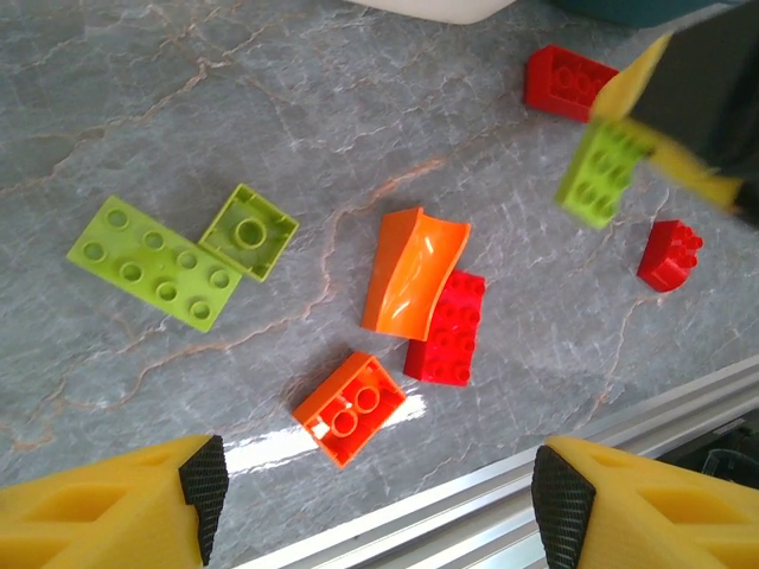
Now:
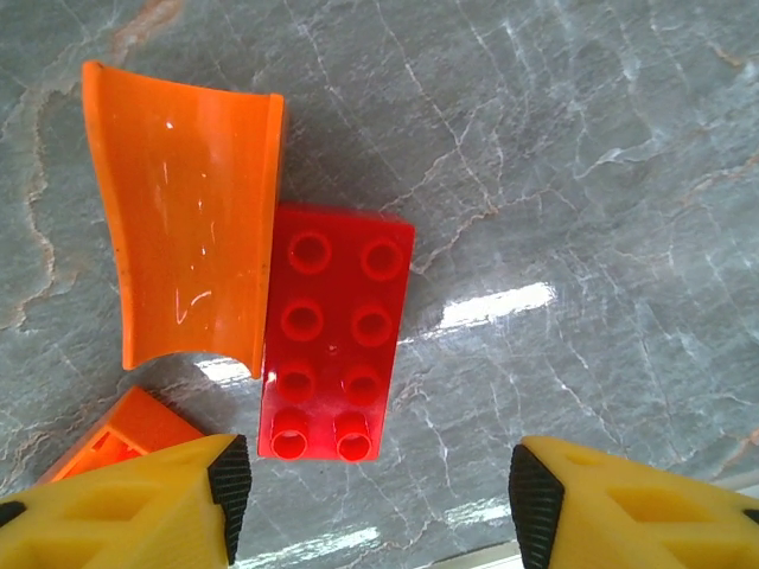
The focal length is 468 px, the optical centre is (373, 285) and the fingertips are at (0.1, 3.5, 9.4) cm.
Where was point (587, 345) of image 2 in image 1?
[534, 345]
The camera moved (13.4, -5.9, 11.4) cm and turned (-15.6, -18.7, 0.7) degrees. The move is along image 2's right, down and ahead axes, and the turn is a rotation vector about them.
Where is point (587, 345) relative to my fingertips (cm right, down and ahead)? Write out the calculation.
Match in image 1: (534, 345)
Lens distortion: small
Without the rotation = (534, 345) rotated by (15.6, 18.7, -0.7) degrees = (736, 211)
Disparity in x = 736 − 587 = 149 px
Pixels from centre = 736 − 373 = 363 px
Depth = (focal length × move right − pixels from centre × move ahead) ÷ disparity = (468 × 13.4 − 363 × 11.4) ÷ 149 = (6271.2 − 4138.2) ÷ 149 = 2133 ÷ 149 = 14.3 cm
Right of the camera = (x − centre x) × depth ÷ focal length = (587 − 373) × 14.3 ÷ 468 = 6.5 cm
Down from the camera = (y − centre y) × depth ÷ focal length = (345 − 285) × 14.3 ÷ 468 = 1.8 cm
Offset = (right, down, depth) − fingertips = (6.5, 1.8, 14.3) − (0.1, 3.5, 9.4) = (6.4, -1.7, 4.9) cm
Is that point where the fingertips would close? no
